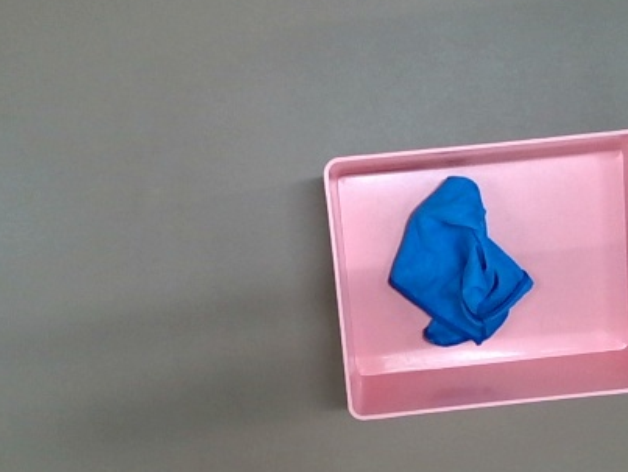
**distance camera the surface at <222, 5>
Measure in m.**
0.616 m

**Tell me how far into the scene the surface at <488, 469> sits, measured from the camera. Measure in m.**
0.636 m

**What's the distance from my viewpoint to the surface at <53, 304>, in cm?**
64.6 cm

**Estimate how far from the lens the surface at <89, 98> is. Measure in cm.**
62.9 cm

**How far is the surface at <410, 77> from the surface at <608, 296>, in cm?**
30.9 cm

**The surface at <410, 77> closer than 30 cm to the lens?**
nope

